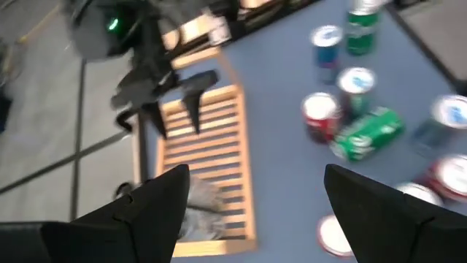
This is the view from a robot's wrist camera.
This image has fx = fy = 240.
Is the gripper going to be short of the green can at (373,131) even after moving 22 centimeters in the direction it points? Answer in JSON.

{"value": true}

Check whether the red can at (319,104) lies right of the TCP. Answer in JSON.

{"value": true}

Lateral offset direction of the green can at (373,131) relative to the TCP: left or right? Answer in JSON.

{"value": "right"}

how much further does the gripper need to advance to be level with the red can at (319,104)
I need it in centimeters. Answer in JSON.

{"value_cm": 31.4}

